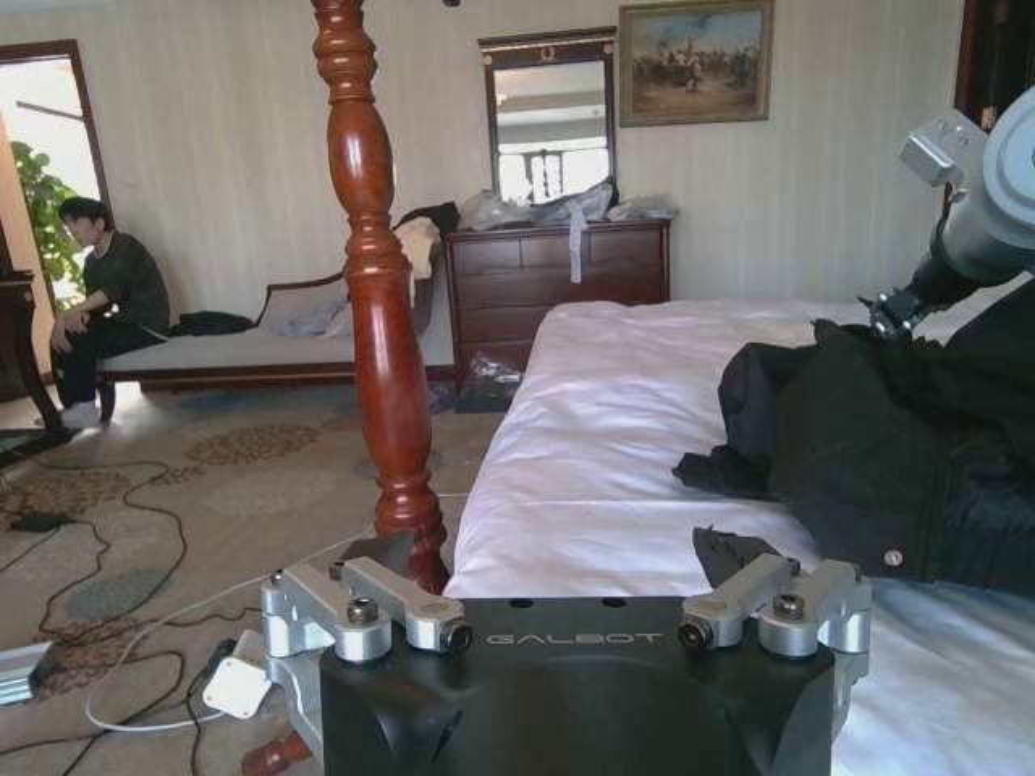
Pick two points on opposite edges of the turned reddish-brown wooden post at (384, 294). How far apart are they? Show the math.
Physical size ≈ 7.5 cm
Opposite edges: (351, 299), (408, 291)
Size in pixels = √((408 - 351)² + (299 - 291)²) = 58 px
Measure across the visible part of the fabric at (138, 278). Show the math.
Physical size ≈ 30.5 cm
Opposite edges: (118, 306), (153, 259)
Size in pixels = √((153 - 118)² + (306 - 259)²) = 59 px
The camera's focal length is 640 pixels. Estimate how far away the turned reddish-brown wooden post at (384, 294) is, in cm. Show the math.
Distance = focal length · physical size / size in pixels = 640 · 7.5 / 58 = 82.8 cm
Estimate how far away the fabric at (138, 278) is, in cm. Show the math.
Distance = focal length · physical size / size in pixels = 640 · 30.5 / 59 = 330.8 cm
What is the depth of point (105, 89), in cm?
377.4
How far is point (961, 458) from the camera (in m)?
0.413
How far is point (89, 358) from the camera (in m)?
3.195
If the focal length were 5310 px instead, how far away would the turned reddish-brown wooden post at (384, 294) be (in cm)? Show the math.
Distance = focal length · physical size / size in pixels = 5310 · 7.5 / 58 = 686.6 cm
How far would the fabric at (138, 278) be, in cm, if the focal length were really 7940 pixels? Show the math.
Distance = focal length · physical size / size in pixels = 7940 · 30.5 / 59 = 4104.6 cm
